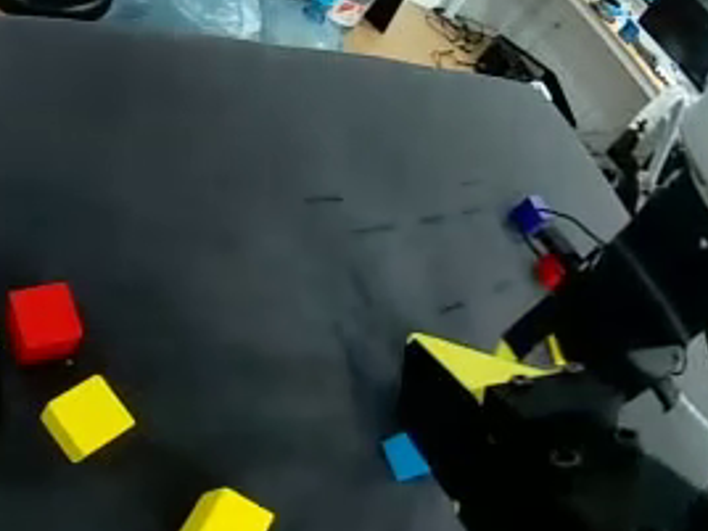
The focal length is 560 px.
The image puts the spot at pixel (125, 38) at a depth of thirty-nine centimetres.
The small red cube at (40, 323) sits twenty-three centimetres from the camera.
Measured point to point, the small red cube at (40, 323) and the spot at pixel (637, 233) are twenty-nine centimetres apart.
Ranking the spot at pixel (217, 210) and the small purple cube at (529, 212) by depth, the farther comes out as the small purple cube at (529, 212).
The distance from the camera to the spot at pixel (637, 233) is twenty-five centimetres.
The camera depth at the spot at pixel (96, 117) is thirty-four centimetres.
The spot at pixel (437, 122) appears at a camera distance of sixty-two centimetres.
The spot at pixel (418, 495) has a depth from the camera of thirty-five centimetres.
